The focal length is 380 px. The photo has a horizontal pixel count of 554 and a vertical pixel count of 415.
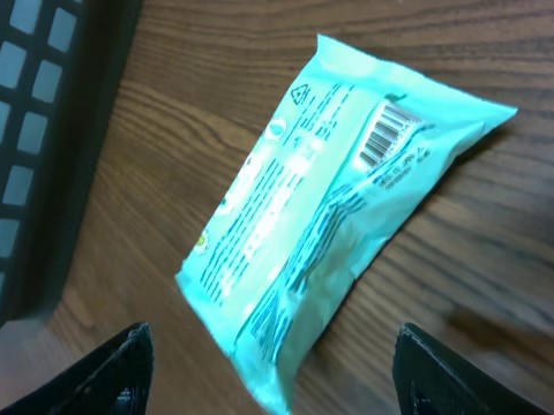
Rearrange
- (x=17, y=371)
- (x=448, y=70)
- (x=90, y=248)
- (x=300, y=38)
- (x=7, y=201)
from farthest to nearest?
(x=17, y=371)
(x=90, y=248)
(x=7, y=201)
(x=300, y=38)
(x=448, y=70)

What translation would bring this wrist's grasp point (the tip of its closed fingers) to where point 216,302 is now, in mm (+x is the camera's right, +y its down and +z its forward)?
(-23, 5, 58)

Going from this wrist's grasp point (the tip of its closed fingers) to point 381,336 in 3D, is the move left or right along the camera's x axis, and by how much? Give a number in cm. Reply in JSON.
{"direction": "right", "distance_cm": 4.0}

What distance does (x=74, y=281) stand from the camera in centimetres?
28.3

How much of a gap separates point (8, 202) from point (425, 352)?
266 millimetres

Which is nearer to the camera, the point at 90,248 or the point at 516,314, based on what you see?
the point at 516,314

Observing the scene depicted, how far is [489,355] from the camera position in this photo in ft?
0.38

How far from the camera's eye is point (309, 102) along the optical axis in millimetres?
149

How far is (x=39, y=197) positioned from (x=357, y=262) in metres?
0.23

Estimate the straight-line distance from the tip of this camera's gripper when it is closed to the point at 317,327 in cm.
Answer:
4.9

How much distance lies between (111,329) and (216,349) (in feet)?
0.32

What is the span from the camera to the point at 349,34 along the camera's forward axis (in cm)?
17.2

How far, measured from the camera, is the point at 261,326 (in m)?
0.14

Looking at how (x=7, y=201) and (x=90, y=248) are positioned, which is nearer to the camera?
(x=7, y=201)

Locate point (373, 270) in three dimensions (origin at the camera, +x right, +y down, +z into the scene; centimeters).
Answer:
(3.7, 2.4, 14.4)

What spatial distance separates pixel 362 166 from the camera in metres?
0.13

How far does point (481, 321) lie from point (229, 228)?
0.10 meters

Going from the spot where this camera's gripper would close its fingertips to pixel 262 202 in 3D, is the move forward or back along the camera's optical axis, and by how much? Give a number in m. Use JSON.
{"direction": "forward", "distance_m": 0.054}

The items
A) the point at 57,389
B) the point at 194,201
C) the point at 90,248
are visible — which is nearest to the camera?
the point at 57,389

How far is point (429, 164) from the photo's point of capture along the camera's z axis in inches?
4.56

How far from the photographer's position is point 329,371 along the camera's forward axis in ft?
0.48

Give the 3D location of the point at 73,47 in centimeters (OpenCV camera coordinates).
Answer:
(-14.4, -11.3, 25.9)

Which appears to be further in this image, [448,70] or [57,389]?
[448,70]

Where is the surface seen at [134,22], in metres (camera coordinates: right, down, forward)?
(-0.116, -0.150, 0.299)

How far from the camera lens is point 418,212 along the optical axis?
13.8 centimetres

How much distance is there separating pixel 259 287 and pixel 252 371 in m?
0.03
